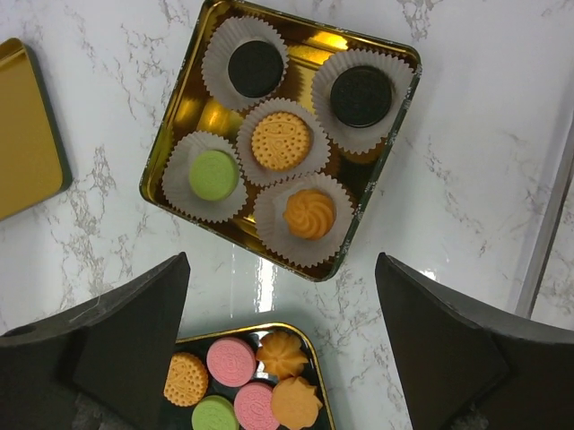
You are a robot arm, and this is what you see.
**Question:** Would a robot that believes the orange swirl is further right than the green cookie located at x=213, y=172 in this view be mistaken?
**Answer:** no

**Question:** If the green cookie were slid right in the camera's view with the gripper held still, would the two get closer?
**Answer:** yes

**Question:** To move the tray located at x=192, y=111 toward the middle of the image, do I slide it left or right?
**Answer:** right

